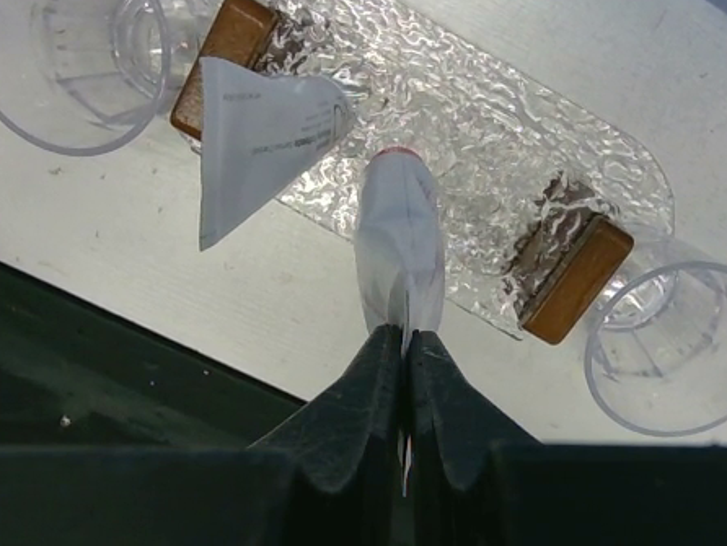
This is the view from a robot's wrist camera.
Operator: Check whether the distance from the camera to point <243, 132> exceeds 300 millimeters. (Y/N)
Robot: N
Operator: distance camera point <237, 282>
In mm, please. No need to be exact.
Robot: 374
Operator: How far away from the viewer does point <15, 196> sit (mm)? No need to be exact.
Robot: 368
Operator: Does point <176, 383> lie beyond 900 millimeters of the camera? (Y/N)
Robot: N
Operator: I'd like to know the distance between point <600, 385> and point <237, 282>. In mm, please. No need to be exact.
Robot: 205
Operator: Next, the distance between point <556, 277> and point <243, 132>. In mm, please. No need to be exact.
Robot: 151
Operator: Tell me the distance from the viewpoint to point <393, 364>. In mm, please. No need to be exact.
Robot: 116
